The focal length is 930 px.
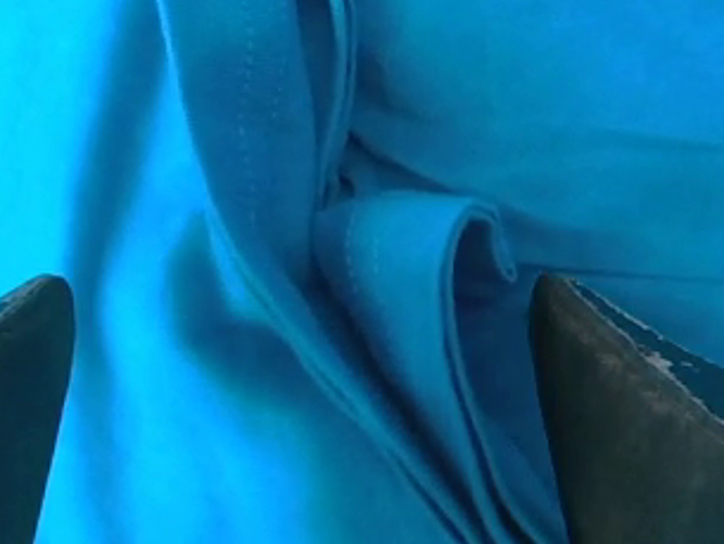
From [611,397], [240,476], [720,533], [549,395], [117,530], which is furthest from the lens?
[117,530]

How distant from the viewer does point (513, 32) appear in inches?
5.87

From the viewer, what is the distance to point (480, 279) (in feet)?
0.52

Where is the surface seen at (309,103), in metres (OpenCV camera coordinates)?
(-0.009, -0.028, 0.151)

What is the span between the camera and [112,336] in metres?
0.18

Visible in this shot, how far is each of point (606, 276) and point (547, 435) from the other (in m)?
0.03

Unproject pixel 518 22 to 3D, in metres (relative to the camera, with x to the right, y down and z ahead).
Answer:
(0.025, -0.040, 0.149)

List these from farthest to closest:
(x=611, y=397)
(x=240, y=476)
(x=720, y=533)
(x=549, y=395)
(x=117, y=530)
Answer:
(x=117, y=530) → (x=240, y=476) → (x=549, y=395) → (x=611, y=397) → (x=720, y=533)

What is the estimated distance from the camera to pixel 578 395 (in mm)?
126

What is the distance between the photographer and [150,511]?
188 mm

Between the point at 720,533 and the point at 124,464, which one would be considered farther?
the point at 124,464

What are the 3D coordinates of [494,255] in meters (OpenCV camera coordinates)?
(0.022, -0.003, 0.153)

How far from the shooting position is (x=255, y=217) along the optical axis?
15.1cm

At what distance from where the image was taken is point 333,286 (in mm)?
154

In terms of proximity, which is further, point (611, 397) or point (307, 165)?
point (307, 165)

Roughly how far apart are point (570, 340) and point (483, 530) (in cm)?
3.9

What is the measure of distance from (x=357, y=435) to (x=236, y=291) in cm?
3.3

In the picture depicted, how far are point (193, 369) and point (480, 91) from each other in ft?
0.24

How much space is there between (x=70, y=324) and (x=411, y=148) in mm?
63

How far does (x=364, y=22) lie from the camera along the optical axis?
6.14 inches

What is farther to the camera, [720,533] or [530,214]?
[530,214]

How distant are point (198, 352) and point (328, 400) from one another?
26 mm

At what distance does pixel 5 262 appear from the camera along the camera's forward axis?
7.28 inches
